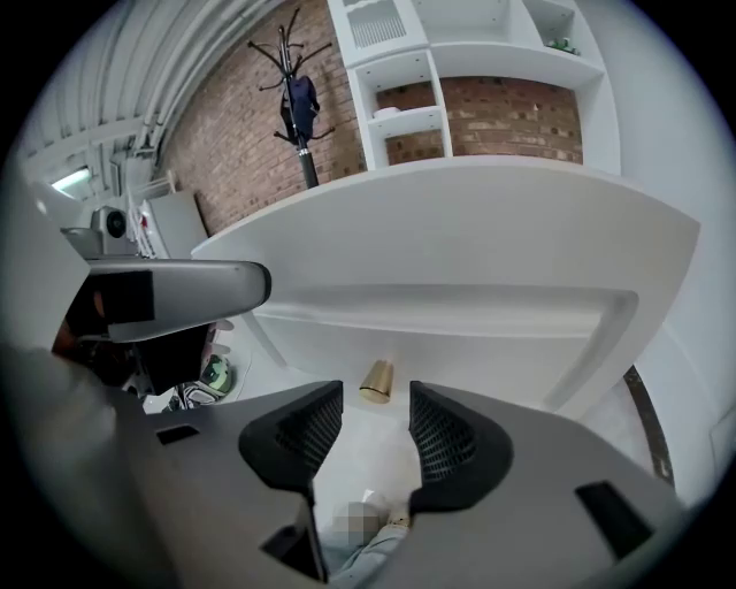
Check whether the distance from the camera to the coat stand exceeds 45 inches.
No

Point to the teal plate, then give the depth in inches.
No teal plate in view, so I can't say.

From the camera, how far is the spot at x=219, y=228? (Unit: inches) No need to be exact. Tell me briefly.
Relative to the camera, the spot at x=219, y=228 sits at a depth of 58 inches.

